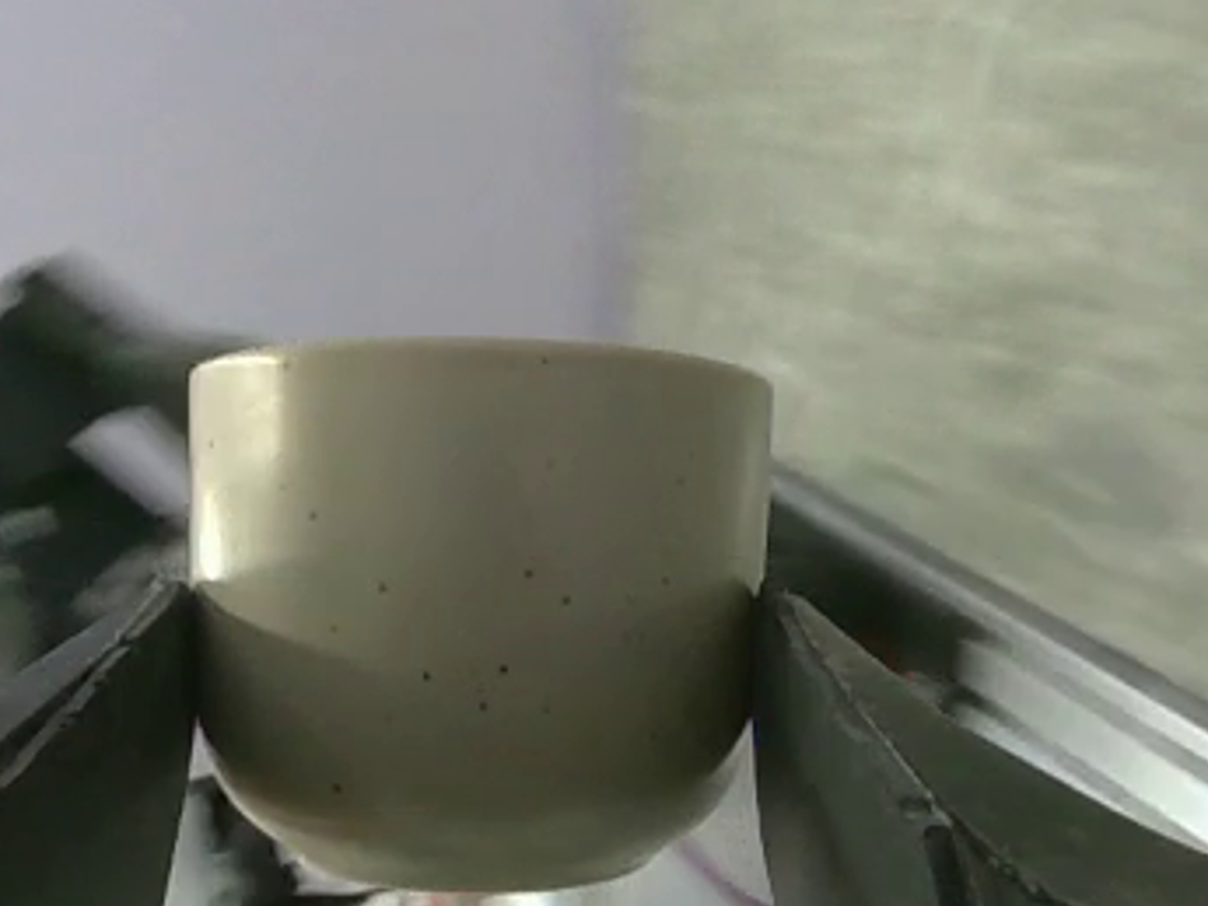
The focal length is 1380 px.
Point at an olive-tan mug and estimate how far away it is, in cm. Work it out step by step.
Pixel: (477, 592)
Edge pixels: (479, 341), (479, 893)
Size in the image = 893 - 341 = 552 px
Actual size ≈ 5.4 cm
Depth = focal length · actual size / size in the image = 1380 · 5.4 / 552 = 13.5 cm
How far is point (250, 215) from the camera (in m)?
0.817
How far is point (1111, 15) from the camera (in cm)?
45.3
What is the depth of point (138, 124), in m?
0.783
